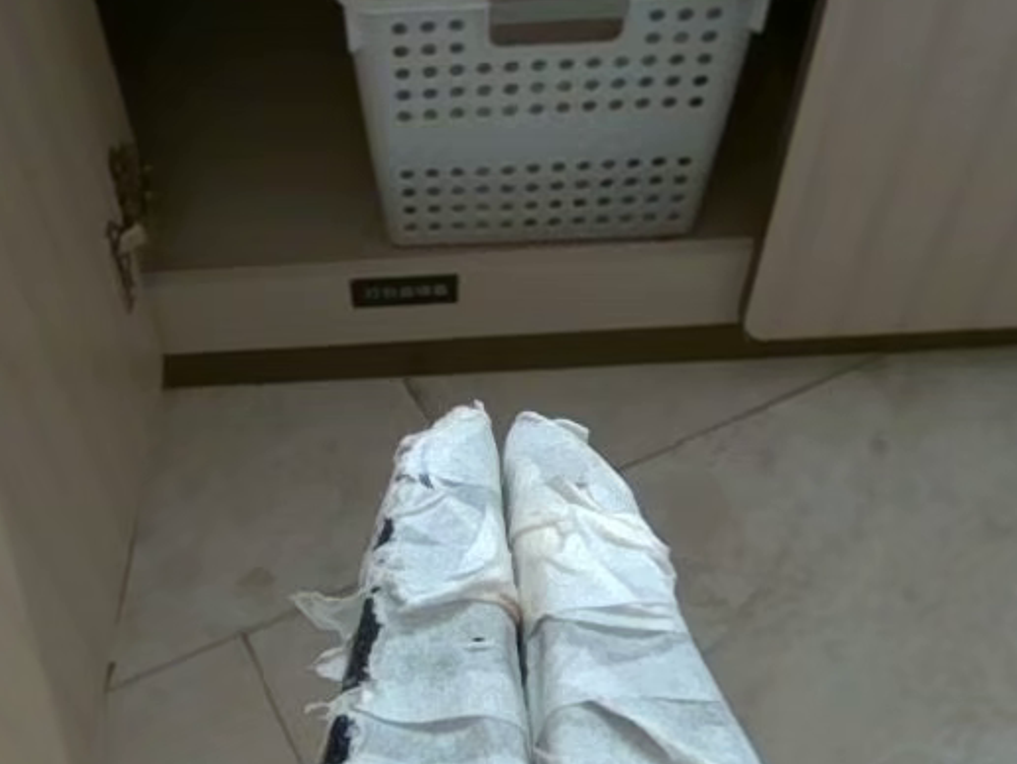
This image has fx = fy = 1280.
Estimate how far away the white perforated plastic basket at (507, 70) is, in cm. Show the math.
Actual size ~ 24.4 cm
Opposite edges: (362, 103), (764, 13)
Apparent size = sqrt((764 - 362)**2 + (103 - 13)**2) = 412 px
Depth = focal length * actual size / apparent size = 1280 * 24.4 / 412 = 75.8 cm
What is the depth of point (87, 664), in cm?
71.8
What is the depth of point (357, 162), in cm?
94.1
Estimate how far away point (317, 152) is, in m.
0.95
